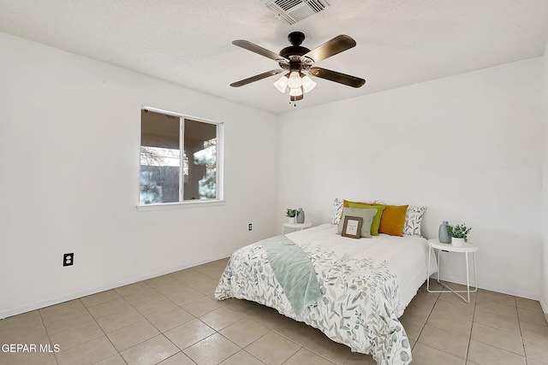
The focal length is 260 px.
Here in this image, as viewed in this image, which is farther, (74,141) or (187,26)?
(74,141)

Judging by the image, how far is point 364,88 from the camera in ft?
11.5

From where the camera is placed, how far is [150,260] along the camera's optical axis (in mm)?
3217

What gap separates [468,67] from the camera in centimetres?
284

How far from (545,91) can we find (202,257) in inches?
167

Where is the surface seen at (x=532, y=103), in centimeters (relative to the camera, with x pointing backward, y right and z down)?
(-266, 263, -80)

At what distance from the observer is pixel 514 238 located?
2729 mm

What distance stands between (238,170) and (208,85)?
4.54ft

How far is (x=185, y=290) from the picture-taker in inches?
113

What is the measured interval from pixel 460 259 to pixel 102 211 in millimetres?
4055

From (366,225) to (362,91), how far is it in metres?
1.87

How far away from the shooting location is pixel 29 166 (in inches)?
94.3

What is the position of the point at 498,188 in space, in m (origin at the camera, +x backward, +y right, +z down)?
(-2.81, 2.41, 0.06)

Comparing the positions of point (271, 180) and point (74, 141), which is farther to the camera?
point (271, 180)

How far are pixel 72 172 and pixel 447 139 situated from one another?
13.6 feet

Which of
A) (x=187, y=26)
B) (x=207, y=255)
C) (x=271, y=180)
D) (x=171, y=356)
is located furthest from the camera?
(x=271, y=180)

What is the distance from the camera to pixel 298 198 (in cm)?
459

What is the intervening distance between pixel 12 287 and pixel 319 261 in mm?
2710

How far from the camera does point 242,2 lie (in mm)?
1840

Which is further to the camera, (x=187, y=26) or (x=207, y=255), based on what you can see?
(x=207, y=255)

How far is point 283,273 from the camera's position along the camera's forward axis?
7.13ft

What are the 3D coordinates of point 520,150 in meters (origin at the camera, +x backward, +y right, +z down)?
(-2.71, 2.55, -0.33)

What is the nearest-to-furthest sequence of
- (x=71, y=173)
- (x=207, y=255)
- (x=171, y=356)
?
(x=171, y=356), (x=71, y=173), (x=207, y=255)
